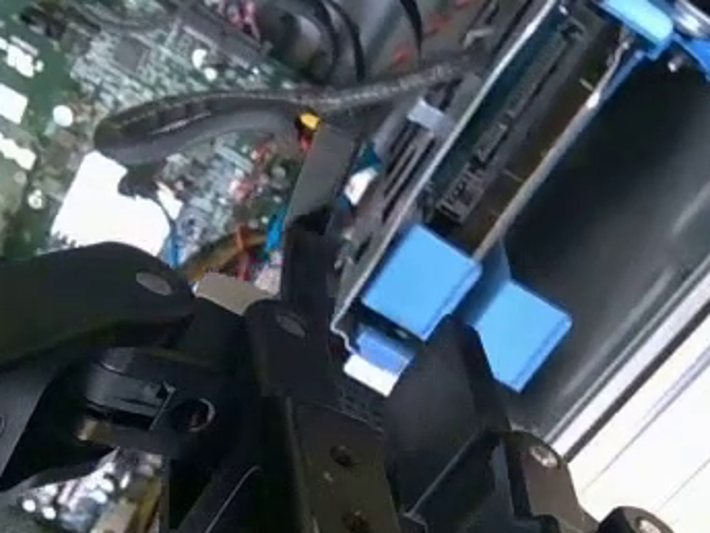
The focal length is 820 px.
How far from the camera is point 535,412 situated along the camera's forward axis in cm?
23.9

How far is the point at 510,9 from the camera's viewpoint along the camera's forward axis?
227 mm

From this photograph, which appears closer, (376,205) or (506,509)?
(506,509)

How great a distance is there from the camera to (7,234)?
1.213ft

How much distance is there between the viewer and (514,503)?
0.11 m

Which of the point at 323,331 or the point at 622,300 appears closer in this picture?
the point at 323,331

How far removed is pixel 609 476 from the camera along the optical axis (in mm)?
414

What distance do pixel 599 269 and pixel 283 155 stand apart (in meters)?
0.14

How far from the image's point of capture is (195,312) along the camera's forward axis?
115 millimetres

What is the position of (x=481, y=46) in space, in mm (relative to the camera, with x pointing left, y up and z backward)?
(-34, 58, -223)

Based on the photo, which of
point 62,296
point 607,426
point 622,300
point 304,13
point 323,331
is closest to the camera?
point 62,296

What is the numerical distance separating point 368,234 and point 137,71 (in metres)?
0.15

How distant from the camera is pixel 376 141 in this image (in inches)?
10.98

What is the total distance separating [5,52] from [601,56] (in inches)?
9.86

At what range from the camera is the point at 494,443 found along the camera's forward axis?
0.399 ft

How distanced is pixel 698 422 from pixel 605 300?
0.629 feet

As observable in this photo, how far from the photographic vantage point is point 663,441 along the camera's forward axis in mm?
402

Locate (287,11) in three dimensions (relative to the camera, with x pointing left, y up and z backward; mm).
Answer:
(26, 99, -329)

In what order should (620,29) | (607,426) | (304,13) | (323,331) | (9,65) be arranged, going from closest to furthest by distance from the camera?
(323,331), (620,29), (304,13), (9,65), (607,426)

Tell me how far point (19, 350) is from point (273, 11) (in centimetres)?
26.4

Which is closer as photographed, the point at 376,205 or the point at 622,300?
the point at 622,300

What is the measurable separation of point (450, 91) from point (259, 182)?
13.3 centimetres

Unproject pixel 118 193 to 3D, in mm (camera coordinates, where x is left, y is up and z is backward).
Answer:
(101, 31, -353)
